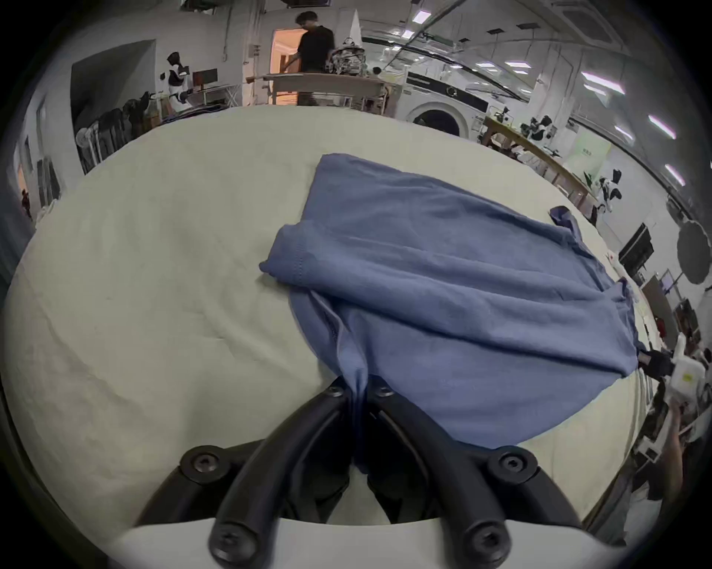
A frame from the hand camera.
(1) What's the depth of pixel (532, 189) in this frame, in centimeters? Round it.
Solution: 48
(2) Camera distance of pixel (399, 117), in centimeters? Round it.
Solution: 106
(3) I want to know how far pixel (343, 119) is from the camera. Report lengths in centimeters. Round it.
Solution: 49
(4) the depth at pixel (445, 116), in centimeters? Round it.
Solution: 101
